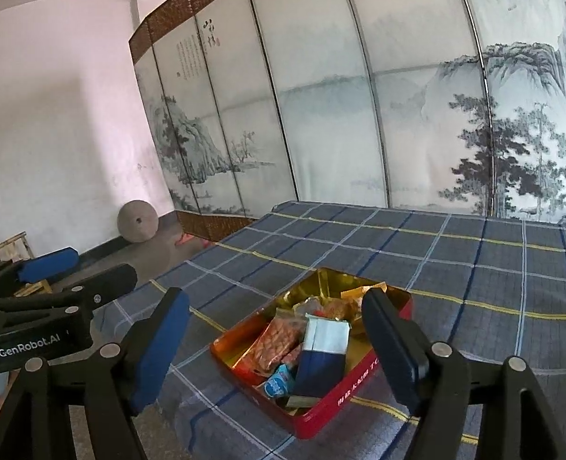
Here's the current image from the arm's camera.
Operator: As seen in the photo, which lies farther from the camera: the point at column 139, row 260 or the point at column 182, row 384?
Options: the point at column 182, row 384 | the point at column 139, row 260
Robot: the point at column 139, row 260
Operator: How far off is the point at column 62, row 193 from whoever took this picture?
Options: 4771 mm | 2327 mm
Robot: 2327 mm
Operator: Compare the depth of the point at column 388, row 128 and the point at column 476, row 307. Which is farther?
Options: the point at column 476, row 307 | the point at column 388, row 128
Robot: the point at column 388, row 128
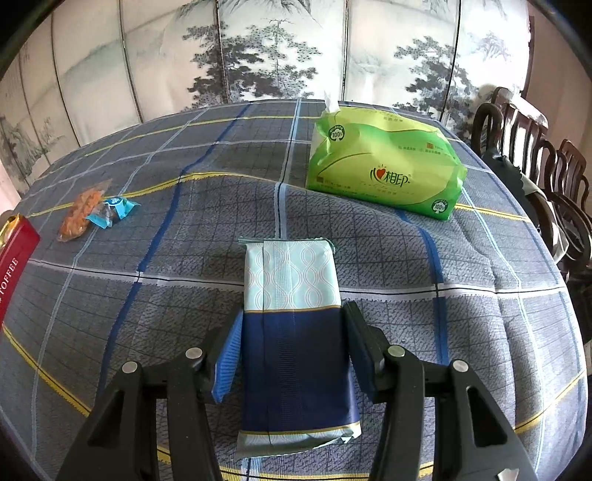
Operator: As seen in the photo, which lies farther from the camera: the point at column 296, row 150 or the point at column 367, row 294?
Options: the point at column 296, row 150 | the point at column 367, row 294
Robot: the point at column 296, row 150
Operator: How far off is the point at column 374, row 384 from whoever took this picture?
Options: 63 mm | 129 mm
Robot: 63 mm
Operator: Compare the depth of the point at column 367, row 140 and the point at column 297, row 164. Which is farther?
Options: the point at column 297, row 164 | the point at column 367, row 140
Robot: the point at column 297, row 164
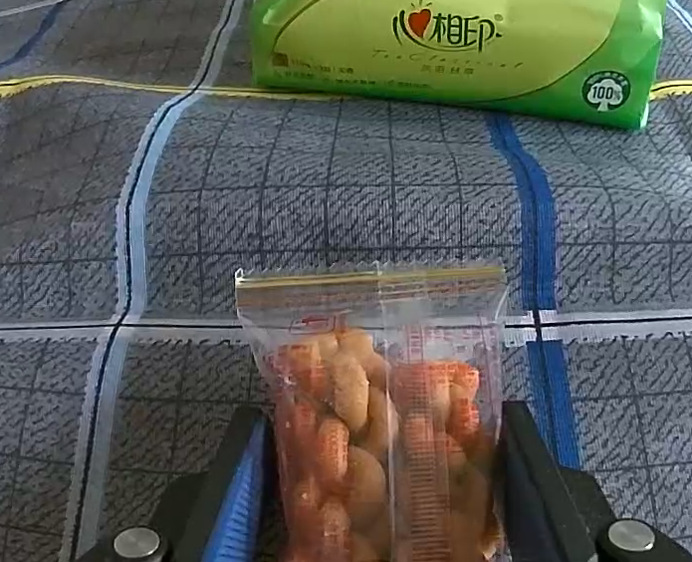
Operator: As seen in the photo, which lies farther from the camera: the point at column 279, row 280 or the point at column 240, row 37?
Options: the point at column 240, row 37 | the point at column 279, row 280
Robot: the point at column 240, row 37
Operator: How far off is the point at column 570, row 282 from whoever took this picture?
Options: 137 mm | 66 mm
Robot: 137 mm
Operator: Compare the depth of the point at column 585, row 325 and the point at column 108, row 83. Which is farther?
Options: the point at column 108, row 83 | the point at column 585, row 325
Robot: the point at column 108, row 83
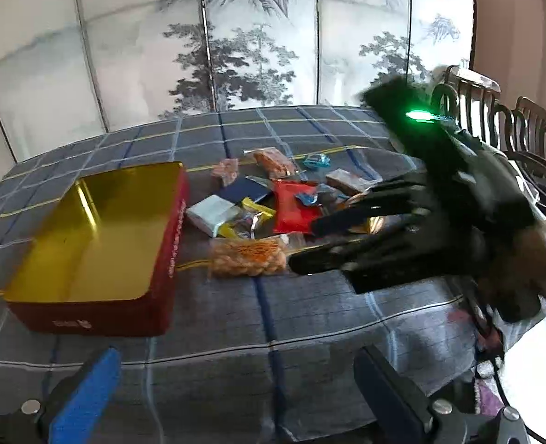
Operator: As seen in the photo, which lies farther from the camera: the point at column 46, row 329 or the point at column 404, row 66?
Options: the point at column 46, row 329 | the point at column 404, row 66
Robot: the point at column 404, row 66
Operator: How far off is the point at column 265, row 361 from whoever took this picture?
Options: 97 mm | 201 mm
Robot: 201 mm
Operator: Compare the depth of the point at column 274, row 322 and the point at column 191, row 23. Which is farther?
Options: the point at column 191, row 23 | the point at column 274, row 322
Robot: the point at column 191, row 23
